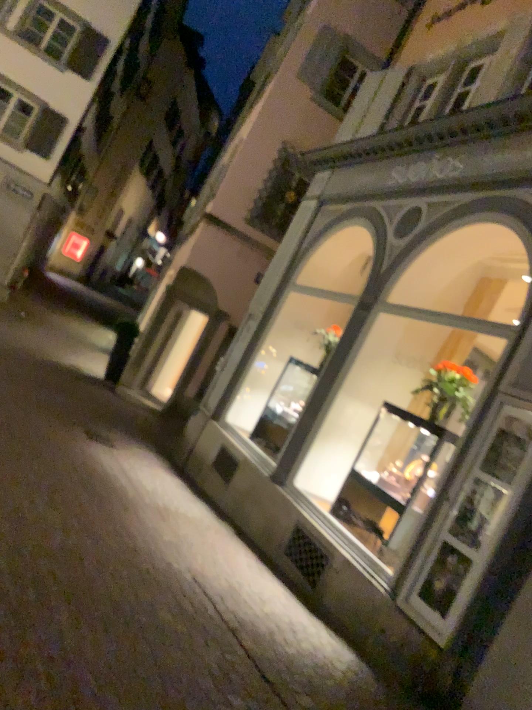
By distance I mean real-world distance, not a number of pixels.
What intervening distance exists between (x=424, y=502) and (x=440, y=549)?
60cm

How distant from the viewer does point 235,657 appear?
3.18m

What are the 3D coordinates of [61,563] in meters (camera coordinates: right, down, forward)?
(-1.14, 1.20, 3.33)

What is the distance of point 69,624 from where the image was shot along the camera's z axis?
8.86 feet

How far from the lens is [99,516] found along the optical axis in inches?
176

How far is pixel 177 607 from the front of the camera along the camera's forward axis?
3.47 metres

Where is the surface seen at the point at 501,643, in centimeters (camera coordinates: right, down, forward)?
(136, 170, 342)

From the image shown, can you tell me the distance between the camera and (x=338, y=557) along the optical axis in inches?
186

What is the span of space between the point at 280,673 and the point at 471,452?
1.89m

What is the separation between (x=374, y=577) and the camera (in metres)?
4.36

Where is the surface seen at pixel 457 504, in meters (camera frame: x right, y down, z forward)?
(1.28, 1.05, 3.96)

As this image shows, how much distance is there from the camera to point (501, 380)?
161 inches

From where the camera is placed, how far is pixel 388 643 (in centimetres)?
388

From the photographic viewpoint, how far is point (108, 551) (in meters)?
3.82
